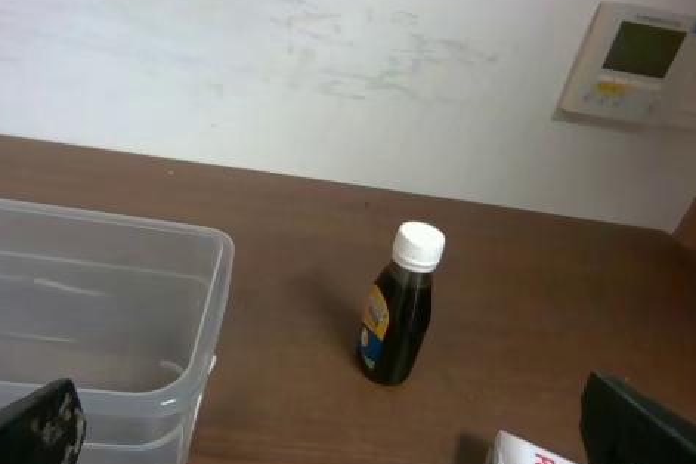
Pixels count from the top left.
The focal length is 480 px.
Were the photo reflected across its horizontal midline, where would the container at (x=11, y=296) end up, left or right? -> left
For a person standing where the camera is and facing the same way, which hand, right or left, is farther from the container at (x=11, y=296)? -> right
